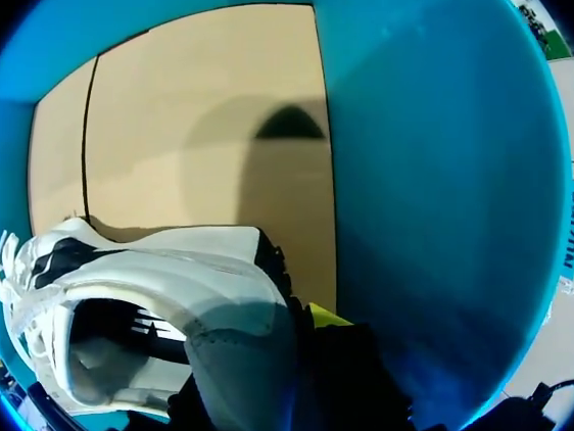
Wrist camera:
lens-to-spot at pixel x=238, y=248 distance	4in
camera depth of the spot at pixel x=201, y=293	3in
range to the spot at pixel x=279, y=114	5in
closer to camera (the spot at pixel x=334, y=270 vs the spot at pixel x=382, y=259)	the spot at pixel x=382, y=259
